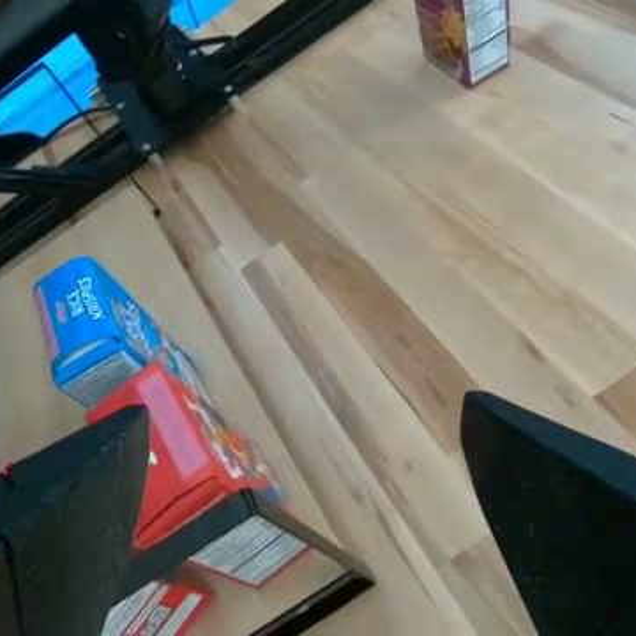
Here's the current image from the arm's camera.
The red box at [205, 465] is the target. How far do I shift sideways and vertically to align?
1.1 inches to the left, 3.0 inches down.
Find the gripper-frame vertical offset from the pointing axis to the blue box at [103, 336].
2.0 inches down.
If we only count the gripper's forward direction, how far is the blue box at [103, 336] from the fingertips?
6.4 inches.
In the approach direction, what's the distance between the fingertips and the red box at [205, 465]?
3.7 inches.
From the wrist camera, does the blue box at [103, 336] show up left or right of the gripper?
Left.
